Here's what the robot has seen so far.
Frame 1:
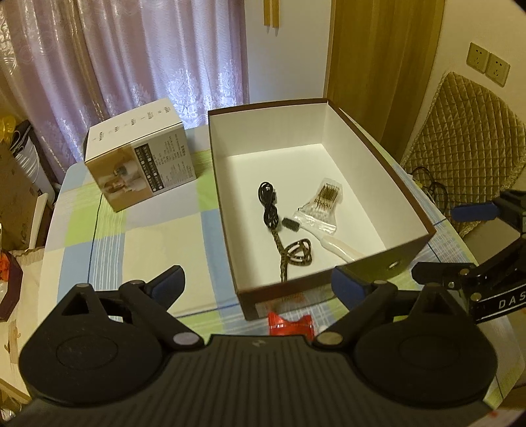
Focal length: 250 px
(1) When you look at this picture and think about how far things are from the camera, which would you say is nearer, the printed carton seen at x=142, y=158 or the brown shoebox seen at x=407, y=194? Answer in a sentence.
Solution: Measured from the camera, the closer of the printed carton seen at x=142, y=158 and the brown shoebox seen at x=407, y=194 is the brown shoebox.
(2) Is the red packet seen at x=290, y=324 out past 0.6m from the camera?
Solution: No.
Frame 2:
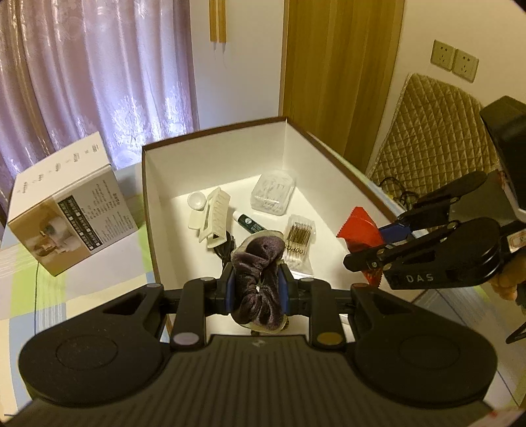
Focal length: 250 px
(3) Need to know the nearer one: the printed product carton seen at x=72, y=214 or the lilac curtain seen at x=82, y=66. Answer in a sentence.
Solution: Of the printed product carton seen at x=72, y=214 and the lilac curtain seen at x=82, y=66, the lower depth value goes to the printed product carton.
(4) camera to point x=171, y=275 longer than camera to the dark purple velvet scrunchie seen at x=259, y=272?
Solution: Yes.
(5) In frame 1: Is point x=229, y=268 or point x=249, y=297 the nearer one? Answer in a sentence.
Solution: Of point x=229, y=268 and point x=249, y=297, the camera is closer to point x=249, y=297.
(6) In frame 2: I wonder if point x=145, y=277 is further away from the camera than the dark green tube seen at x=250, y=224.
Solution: No.
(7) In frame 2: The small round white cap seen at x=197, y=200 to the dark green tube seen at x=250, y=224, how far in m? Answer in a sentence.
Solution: As the crow flies, the small round white cap seen at x=197, y=200 to the dark green tube seen at x=250, y=224 is 0.089m.
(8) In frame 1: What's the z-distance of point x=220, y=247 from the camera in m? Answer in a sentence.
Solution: Point x=220, y=247 appears at a camera distance of 0.375m.
